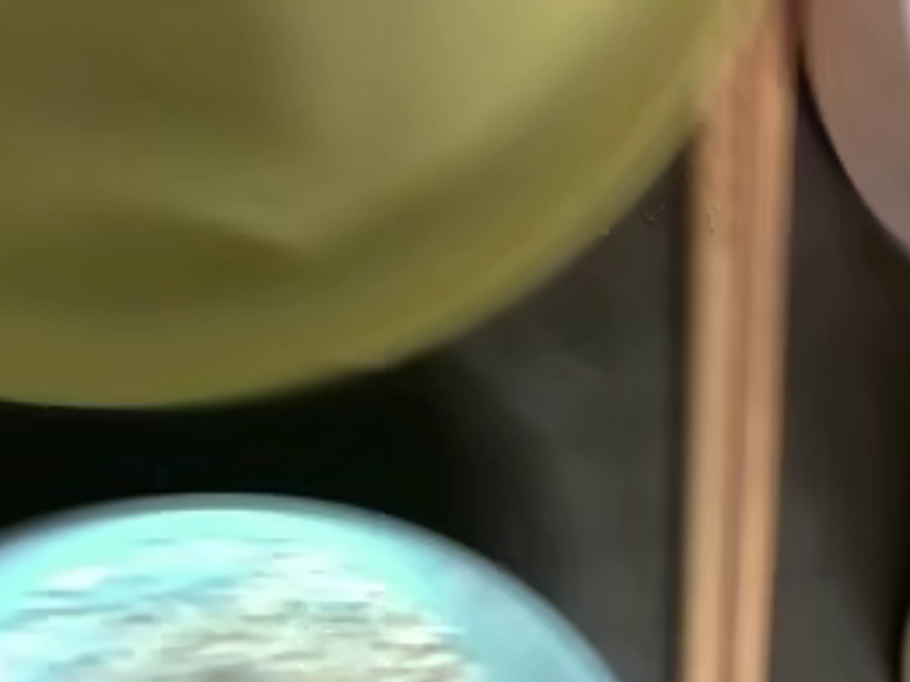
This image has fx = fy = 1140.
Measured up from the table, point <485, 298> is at 0.0 centimeters.
